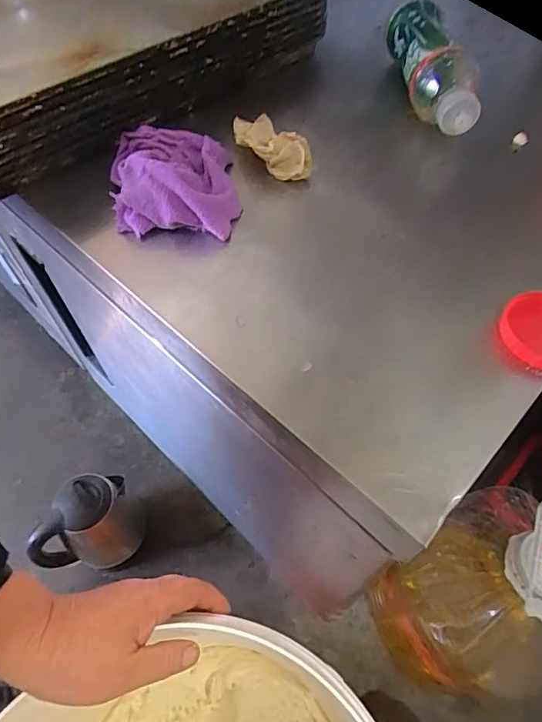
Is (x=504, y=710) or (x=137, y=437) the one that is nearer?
(x=504, y=710)

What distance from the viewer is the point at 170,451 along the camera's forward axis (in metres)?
0.93

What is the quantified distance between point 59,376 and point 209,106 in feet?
3.25

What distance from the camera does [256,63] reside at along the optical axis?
1.831ft

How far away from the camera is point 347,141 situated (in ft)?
1.77

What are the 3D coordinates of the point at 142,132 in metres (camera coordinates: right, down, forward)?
(-0.127, -0.227, 0.462)

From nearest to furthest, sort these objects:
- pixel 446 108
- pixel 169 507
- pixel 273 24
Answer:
1. pixel 446 108
2. pixel 273 24
3. pixel 169 507

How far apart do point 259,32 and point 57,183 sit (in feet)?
0.97

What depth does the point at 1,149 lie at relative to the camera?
42.2cm

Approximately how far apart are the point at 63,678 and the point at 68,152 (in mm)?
464

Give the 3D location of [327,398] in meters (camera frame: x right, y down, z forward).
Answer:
(0.116, 0.076, 0.952)

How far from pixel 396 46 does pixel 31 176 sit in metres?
0.46

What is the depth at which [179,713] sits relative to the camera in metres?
0.49

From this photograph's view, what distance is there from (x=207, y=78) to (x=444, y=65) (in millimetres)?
262

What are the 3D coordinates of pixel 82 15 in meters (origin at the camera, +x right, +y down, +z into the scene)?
(-0.250, -0.460, 0.620)

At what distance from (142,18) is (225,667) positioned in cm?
85.2

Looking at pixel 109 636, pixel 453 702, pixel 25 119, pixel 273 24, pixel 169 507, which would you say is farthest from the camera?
pixel 169 507

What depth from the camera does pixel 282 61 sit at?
1.954 ft

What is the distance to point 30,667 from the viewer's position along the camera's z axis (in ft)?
0.89

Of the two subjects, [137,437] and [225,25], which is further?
[137,437]

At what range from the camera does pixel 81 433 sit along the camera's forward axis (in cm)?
121.0

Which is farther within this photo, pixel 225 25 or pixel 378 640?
pixel 378 640

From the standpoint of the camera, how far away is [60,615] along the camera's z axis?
288 mm
